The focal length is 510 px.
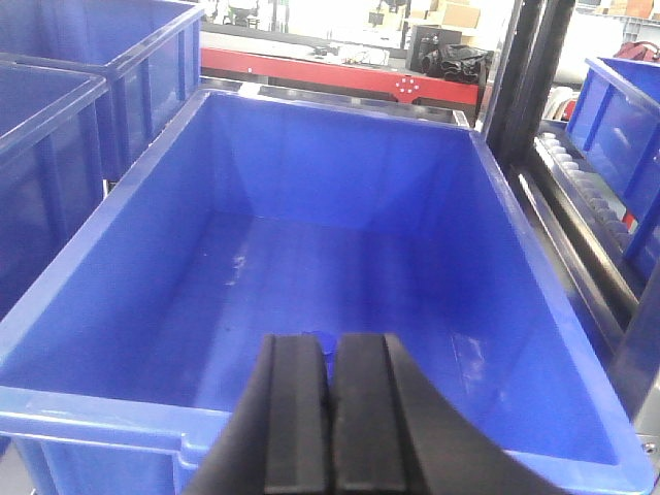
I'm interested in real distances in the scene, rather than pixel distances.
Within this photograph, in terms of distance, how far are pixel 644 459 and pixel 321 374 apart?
0.25 meters

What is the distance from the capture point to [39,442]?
0.26m

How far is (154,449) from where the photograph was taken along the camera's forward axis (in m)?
0.25

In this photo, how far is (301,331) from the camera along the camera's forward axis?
0.53m

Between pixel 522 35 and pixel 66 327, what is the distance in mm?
866

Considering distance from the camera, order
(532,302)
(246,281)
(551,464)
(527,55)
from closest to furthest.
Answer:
(551,464)
(532,302)
(246,281)
(527,55)

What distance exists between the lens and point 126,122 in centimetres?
70.1

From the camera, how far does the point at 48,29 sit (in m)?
0.99

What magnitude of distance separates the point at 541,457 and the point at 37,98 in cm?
68.1

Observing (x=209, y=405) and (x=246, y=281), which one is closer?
(x=209, y=405)

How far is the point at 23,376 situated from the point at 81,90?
1.315ft

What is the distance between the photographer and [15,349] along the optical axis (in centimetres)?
27.8

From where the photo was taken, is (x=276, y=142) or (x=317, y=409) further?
(x=276, y=142)

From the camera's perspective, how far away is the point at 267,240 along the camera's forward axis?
25.96 inches

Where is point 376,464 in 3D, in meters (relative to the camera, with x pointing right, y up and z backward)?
(0.007, -0.034, -0.075)

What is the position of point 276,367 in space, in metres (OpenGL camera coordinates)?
(-0.011, -0.027, -0.099)

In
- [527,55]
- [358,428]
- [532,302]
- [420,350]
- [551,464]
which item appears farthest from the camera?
[527,55]

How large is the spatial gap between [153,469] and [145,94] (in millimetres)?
624

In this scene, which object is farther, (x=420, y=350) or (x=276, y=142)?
(x=276, y=142)

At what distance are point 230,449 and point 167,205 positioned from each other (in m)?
0.45

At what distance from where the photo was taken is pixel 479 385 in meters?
0.47

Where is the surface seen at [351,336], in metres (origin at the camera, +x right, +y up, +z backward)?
(0.004, -0.023, -0.109)

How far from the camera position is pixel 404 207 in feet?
2.25
